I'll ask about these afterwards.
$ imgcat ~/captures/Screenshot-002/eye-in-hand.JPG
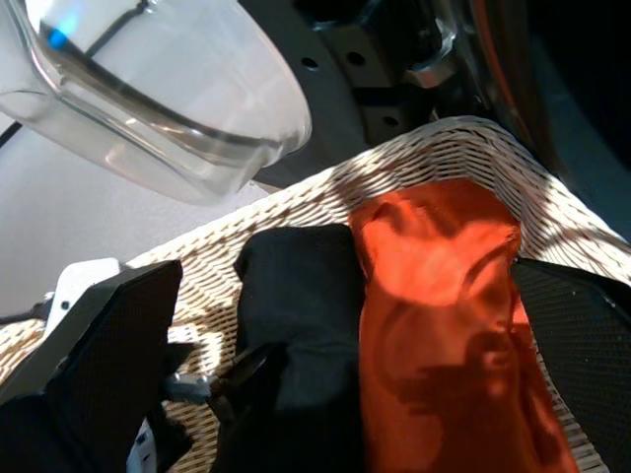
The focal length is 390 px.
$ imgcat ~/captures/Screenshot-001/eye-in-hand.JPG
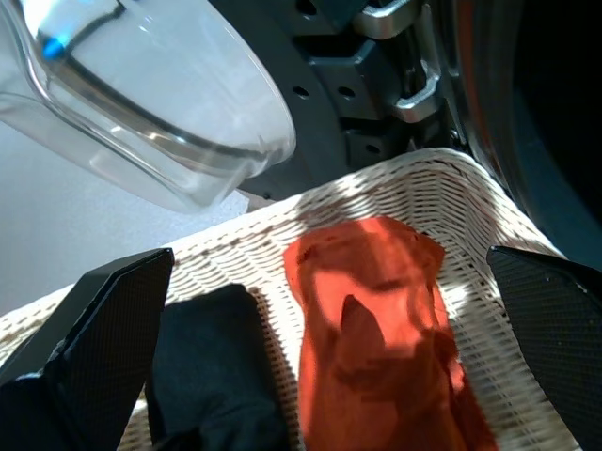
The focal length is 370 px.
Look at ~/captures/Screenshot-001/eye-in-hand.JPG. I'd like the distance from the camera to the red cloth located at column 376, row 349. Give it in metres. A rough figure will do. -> Around 0.22 meters.
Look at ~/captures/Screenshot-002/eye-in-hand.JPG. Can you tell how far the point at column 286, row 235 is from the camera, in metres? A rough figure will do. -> Maybe 0.25 meters.
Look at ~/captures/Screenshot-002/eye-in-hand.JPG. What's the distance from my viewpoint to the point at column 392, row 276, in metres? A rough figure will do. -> 0.23 meters from the camera.
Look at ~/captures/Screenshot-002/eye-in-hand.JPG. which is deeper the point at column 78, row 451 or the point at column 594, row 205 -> It's the point at column 594, row 205.
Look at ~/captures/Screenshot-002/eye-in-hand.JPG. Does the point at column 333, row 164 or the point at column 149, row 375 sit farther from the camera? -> the point at column 333, row 164
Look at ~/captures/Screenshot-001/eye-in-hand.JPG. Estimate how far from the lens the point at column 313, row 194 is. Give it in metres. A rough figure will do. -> 0.24 meters or so.
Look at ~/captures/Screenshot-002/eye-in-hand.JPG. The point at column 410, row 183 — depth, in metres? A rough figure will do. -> Estimated at 0.25 meters.
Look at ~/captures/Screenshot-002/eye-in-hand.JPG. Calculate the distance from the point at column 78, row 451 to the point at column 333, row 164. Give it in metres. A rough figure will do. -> I get 0.27 meters.
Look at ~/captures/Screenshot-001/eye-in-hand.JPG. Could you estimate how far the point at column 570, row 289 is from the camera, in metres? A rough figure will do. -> About 0.07 meters.
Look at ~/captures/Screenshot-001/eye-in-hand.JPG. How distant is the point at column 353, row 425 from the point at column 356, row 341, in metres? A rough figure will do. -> Straight line: 0.05 meters.
